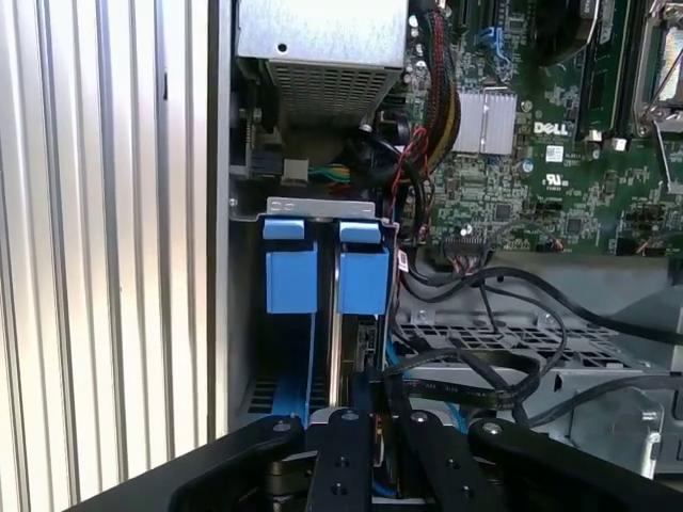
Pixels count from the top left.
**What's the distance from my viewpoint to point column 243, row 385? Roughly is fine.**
23 cm

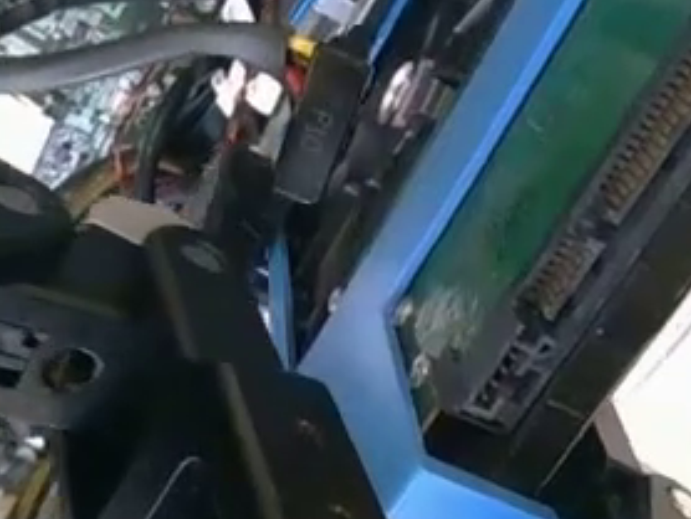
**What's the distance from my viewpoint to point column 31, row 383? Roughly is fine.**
11 cm

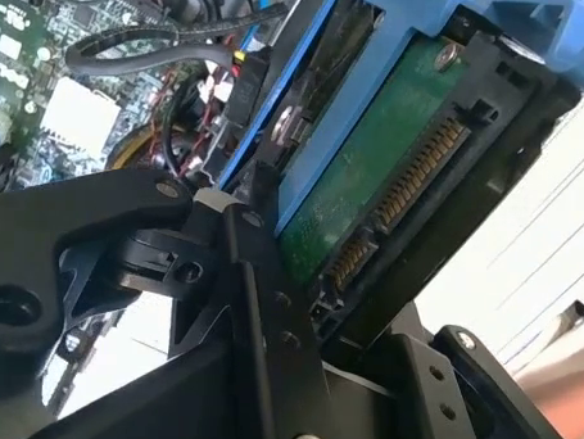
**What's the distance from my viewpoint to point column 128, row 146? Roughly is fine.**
31 cm

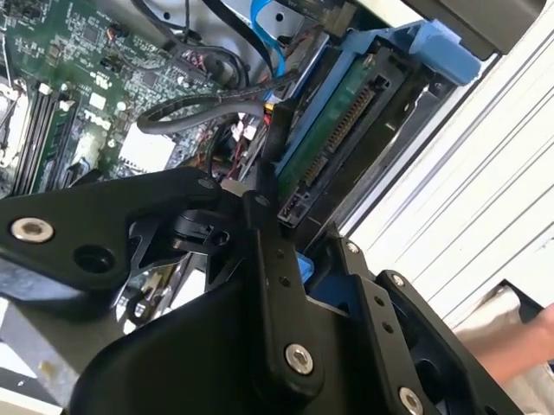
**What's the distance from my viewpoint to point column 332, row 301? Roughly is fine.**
11 cm

